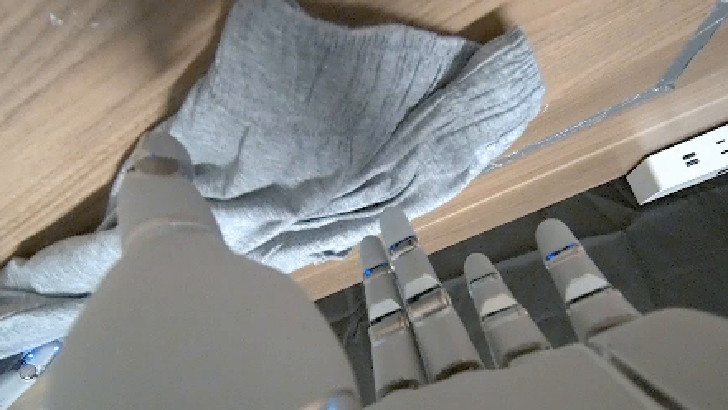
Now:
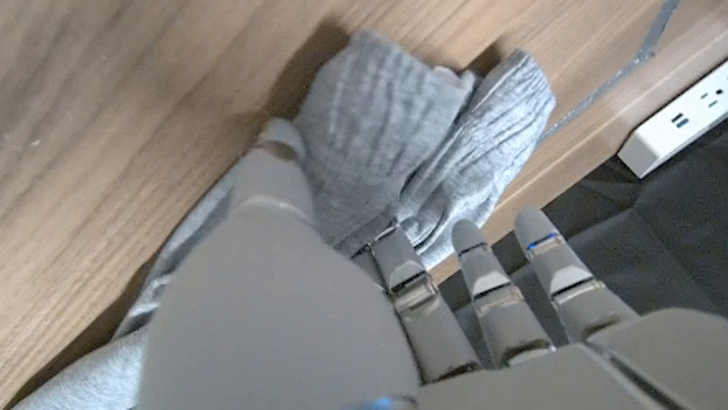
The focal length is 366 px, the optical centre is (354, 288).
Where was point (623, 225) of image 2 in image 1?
[611, 245]
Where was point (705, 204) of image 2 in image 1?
[690, 245]
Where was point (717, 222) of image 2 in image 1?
[695, 265]
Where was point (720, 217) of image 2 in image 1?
[699, 261]
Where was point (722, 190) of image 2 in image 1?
[708, 237]
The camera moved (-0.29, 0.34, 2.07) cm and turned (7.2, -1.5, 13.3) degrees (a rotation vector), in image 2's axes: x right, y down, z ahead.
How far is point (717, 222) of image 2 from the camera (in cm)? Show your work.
Same point in image 1: (695, 265)
Lens distortion: small
Without the rotation = (695, 265) rotated by (-7.2, 1.5, -13.3) degrees = (699, 231)
Parallax in x = 699 - 717 = -18 px
Pixels from centre = 699 - 354 = 345 px
Depth = (focal length * move right - pixels from centre * move ahead) / parallax = (366 * (-0.29) - 345 * 2.07) / (-18) = (-106.14 - 714.15) / (-18) = -820.29 / (-18) = 45.6 cm
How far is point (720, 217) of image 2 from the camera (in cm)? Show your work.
Same point in image 1: (699, 261)
Lens distortion: small
Without the rotation = (699, 261) rotated by (-7.2, 1.5, -13.3) degrees = (702, 226)
Parallax in x = 702 - 720 = -18 px
Pixels from centre = 702 - 354 = 348 px
Depth = (focal length * move right - pixels from centre * move ahead) / parallax = (366 * (-0.29) - 348 * 2.07) / (-18) = (-106.14 - 720.36) / (-18) = -826.5 / (-18) = 45.9 cm
